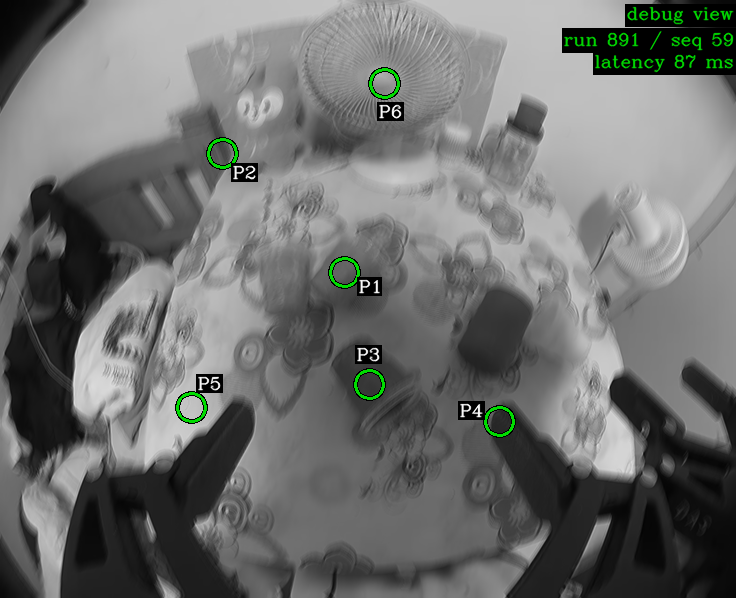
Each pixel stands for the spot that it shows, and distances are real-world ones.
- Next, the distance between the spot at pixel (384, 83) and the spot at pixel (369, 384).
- 33.9 centimetres
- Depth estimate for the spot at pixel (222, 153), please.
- 50.8 centimetres
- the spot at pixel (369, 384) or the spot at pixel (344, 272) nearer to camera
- the spot at pixel (369, 384)
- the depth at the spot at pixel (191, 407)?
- 28.9 centimetres
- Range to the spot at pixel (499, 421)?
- 9.8 centimetres
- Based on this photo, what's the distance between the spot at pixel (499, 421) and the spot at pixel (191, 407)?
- 34.5 centimetres
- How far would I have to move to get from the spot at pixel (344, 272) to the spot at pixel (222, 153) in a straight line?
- 45.4 centimetres
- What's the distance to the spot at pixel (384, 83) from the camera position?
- 27.3 centimetres
